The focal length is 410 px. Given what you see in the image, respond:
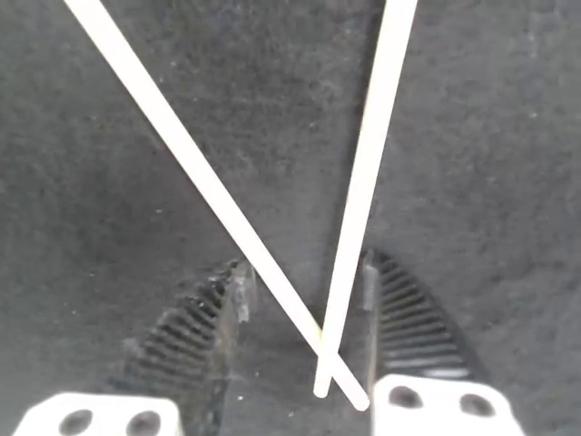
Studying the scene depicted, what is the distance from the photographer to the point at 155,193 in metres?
0.111

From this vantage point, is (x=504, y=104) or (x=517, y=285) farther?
(x=517, y=285)

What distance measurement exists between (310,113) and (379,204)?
0.032 meters

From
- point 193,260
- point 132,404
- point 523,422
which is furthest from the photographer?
point 523,422

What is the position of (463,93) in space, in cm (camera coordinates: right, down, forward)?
(4.3, -2.9, 10.1)

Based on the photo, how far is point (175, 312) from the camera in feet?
0.317

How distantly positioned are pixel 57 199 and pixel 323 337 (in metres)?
0.088

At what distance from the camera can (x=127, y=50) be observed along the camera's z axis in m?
0.096

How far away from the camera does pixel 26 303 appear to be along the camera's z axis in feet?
0.414

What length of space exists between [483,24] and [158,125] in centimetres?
8.0

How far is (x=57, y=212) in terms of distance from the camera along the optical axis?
0.113 m

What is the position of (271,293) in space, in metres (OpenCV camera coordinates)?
(-0.004, 0.025, 0.126)

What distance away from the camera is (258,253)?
12.0cm

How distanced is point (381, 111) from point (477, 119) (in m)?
0.025

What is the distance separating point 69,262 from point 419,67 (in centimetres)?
10.8

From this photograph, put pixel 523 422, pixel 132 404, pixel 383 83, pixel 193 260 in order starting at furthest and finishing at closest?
pixel 523 422
pixel 193 260
pixel 383 83
pixel 132 404

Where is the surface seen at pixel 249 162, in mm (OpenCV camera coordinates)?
(-9, -13, 108)

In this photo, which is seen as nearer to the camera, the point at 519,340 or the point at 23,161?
the point at 23,161

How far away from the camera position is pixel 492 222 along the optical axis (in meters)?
0.118

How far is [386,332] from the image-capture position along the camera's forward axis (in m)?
0.093

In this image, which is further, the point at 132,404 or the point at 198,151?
the point at 198,151

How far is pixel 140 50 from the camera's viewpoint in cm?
9.6

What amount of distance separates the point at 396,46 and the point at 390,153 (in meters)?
0.026
